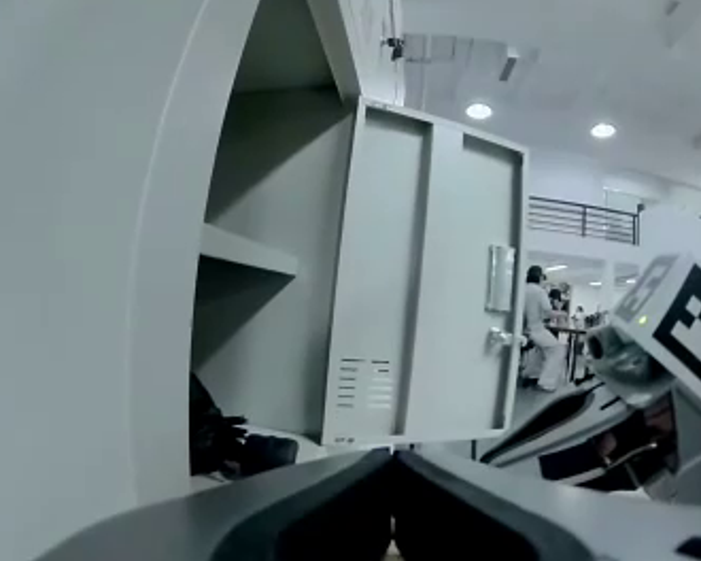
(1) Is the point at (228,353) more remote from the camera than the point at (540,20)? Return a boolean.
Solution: false
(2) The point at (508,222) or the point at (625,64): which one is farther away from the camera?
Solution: point at (625,64)
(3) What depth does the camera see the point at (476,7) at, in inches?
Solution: 54.6
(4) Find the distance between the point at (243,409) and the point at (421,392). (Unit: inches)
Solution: 9.0
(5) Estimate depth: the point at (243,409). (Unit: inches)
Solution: 15.4
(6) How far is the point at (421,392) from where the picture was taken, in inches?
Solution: 14.6
